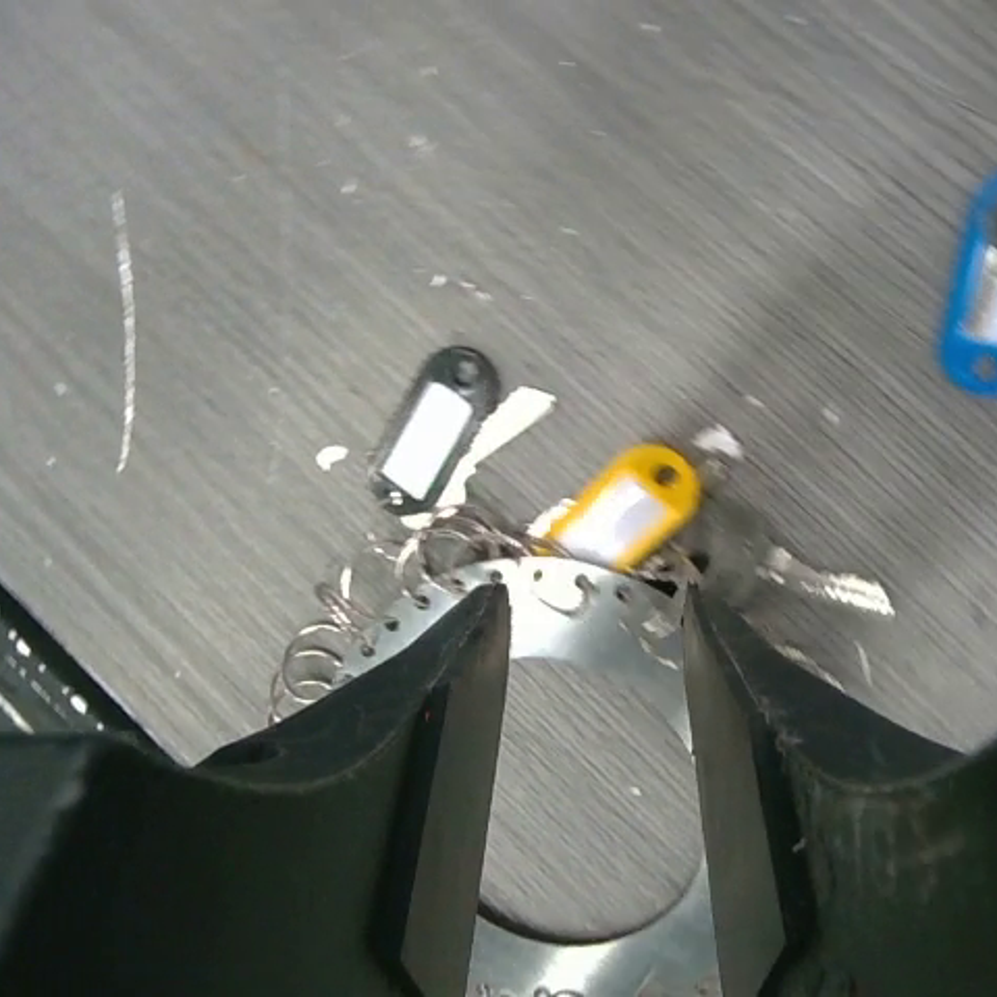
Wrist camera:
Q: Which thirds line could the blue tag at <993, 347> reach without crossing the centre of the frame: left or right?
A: right
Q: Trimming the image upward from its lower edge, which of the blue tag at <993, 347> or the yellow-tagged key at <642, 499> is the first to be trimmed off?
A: the yellow-tagged key
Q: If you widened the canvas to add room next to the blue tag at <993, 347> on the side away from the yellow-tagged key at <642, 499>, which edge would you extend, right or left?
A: right
